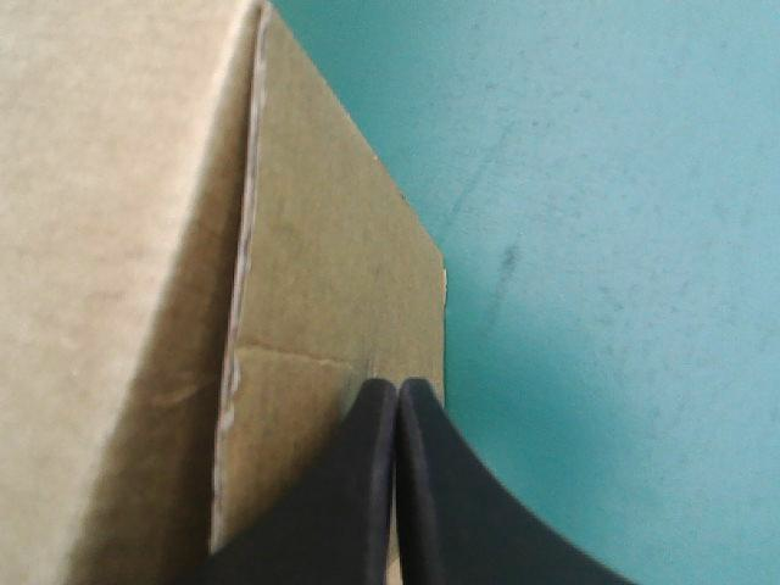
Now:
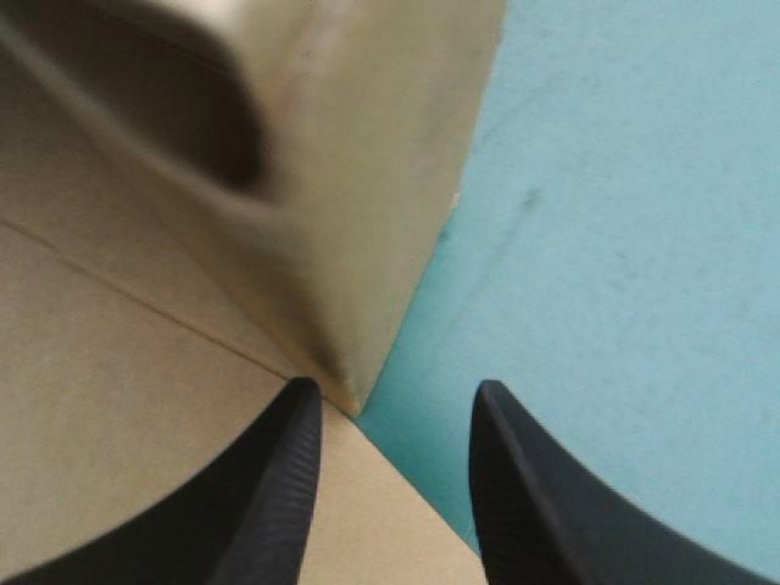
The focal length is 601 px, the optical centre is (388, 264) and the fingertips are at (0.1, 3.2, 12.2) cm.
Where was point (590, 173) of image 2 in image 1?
[559, 216]
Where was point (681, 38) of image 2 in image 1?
[625, 48]
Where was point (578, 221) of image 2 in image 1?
[557, 266]
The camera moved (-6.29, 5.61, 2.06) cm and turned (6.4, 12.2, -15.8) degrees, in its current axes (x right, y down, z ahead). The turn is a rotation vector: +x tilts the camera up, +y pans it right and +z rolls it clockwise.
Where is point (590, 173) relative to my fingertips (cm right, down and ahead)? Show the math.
Same point in image 1: (559, 216)
Lens distortion: small
Without the rotation = (559, 216) rotated by (-6.4, -12.2, 15.8) degrees = (425, 313)
Disparity in x = 425 − 590 = -165 px
Pixels from centre = 425 − 388 = 37 px
Depth = (focal length × move right − pixels from centre × move ahead) ÷ disparity = (601 × (-6.29) − 37 × 2.06) ÷ (-165) = (-3780.29 − 76.22) ÷ (-165) = -3856.51 ÷ (-165) = 23.4 cm
Right of the camera = (x − centre x) × depth ÷ focal length = (590 − 388) × 23.4 ÷ 601 = 7.9 cm
Down from the camera = (y − centre y) × depth ÷ focal length = (173 − 264) × 23.4 ÷ 601 = -3.5 cm
From the fingertips = (right, down, depth) − fingertips = (7.9, -3.5, 23.4) − (0.1, 3.2, 12.2) = (7.8, -6.7, 11.2) cm
Between the fingers? no
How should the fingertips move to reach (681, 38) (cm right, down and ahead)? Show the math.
Same point in image 1: (625, 48)
Lens distortion: small
Without the rotation = (625, 48) rotated by (-6.4, -12.2, 15.8) degrees = (519, 180)
Disparity in x = 519 − 681 = -162 px
Pixels from centre = 519 − 388 = 131 px
Depth = (focal length × move right − pixels from centre × move ahead) ÷ disparity = (601 × (-6.29) − 131 × 2.06) ÷ (-162) = (-3780.29 − 269.86) ÷ (-162) = -4050.15 ÷ (-162) = 25.0 cm
Right of the camera ≈ 12.0 cm
Down from the camera ≈ -9.3 cm
From the fingertips = (right, down, depth) − fingertips = (12.0, -9.3, 25.0) − (0.1, 3.2, 12.2) = (11.9, -12.5, 12.8) cm
Between the fingers? no
